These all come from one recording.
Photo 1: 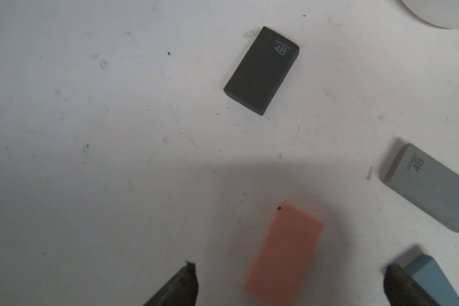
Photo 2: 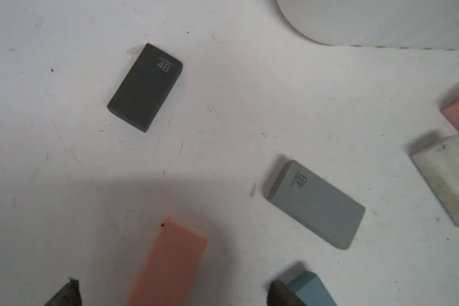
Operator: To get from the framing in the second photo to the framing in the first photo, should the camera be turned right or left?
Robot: left
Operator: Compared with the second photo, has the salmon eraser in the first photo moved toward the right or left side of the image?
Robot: right
